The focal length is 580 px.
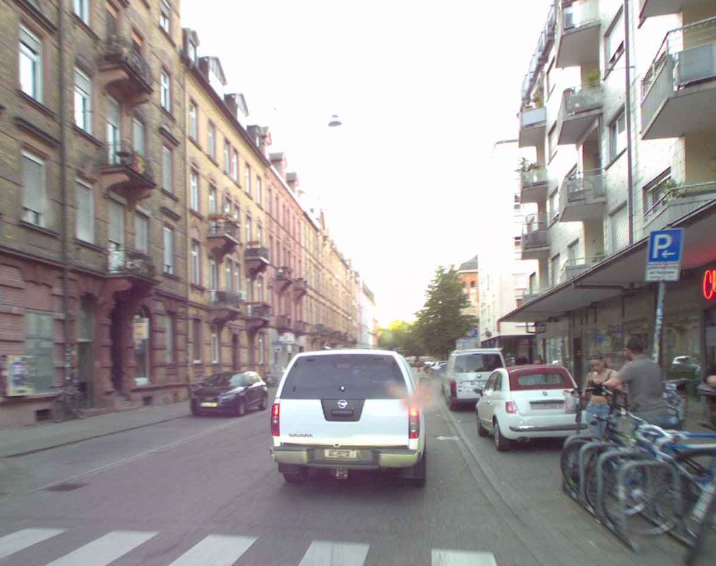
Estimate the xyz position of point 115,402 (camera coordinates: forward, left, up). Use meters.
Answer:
(18.12, 8.16, -3.90)

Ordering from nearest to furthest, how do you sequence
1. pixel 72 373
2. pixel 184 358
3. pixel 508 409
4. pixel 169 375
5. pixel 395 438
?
pixel 395 438 < pixel 508 409 < pixel 72 373 < pixel 169 375 < pixel 184 358

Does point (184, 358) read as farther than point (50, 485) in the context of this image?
Yes

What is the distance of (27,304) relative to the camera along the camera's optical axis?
14579 mm

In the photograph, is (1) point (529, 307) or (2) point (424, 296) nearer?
(1) point (529, 307)

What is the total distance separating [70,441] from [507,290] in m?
39.2

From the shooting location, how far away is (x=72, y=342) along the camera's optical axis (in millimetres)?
16059

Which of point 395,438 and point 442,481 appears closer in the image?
point 395,438

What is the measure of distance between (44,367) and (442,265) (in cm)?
5701

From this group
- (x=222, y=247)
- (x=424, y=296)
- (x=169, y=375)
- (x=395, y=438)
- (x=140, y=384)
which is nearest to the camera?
(x=395, y=438)

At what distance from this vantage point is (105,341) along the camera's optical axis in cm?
1797

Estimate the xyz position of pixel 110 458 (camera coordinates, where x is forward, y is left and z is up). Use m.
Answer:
(9.53, 4.44, -3.07)

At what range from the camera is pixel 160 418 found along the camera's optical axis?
16.0 metres

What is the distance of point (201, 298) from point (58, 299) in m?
11.7

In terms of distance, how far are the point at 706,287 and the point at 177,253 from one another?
18.9 m

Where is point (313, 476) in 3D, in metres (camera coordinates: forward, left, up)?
(7.24, 0.59, -2.46)

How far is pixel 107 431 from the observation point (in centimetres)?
1274

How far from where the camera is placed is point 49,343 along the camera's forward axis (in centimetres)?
1533

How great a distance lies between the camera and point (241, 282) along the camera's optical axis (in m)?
34.2

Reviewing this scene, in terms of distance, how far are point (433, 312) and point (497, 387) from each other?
57578 millimetres

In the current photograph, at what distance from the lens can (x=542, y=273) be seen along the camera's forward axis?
3018cm

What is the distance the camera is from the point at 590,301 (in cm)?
2309

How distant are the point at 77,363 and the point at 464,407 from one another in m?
12.5
